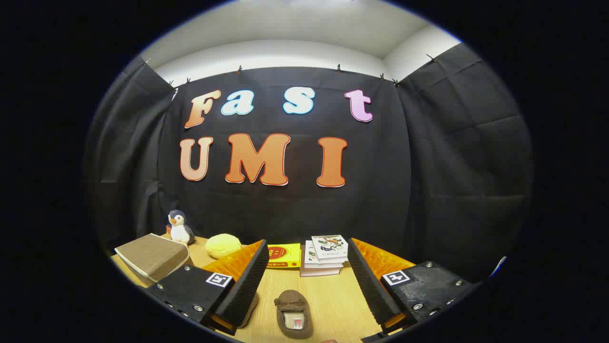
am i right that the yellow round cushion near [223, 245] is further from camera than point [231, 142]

No.

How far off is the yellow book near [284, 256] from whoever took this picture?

0.521 m.

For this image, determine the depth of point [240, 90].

0.834 m.

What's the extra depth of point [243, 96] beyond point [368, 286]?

0.756 m.

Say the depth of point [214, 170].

0.797 m.

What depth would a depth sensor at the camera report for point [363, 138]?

0.861 m.

